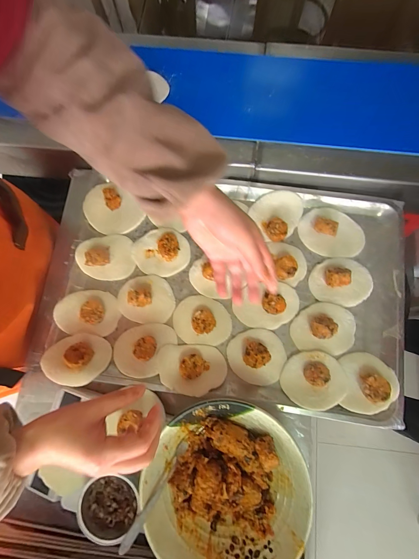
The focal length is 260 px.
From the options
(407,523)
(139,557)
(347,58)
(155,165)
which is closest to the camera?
(155,165)

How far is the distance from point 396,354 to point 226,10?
4.925 feet

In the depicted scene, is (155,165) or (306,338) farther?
(306,338)

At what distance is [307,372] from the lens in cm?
41.5

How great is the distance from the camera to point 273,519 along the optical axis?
0.351m

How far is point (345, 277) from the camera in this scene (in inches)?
16.89

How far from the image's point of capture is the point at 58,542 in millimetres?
387

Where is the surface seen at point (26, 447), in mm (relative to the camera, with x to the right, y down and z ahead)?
(-177, 163, 251)

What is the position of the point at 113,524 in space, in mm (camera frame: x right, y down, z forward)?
(-131, 333, 353)

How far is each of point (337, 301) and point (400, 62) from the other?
47.5cm

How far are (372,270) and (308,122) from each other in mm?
391

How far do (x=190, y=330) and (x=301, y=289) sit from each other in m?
0.211

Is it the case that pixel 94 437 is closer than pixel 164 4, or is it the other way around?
pixel 94 437

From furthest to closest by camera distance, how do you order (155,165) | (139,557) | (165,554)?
(139,557)
(165,554)
(155,165)

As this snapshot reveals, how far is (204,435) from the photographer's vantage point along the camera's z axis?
388 mm

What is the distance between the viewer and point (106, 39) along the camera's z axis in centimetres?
22.3

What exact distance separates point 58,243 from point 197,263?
27.6cm

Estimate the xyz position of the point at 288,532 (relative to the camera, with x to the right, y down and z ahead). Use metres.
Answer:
(0.102, 0.325, 0.334)

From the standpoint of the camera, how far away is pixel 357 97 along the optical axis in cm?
55.1

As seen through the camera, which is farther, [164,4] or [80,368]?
[164,4]

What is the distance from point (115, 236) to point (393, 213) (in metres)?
0.508

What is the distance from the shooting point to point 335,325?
1.373 ft

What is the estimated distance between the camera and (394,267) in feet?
1.469
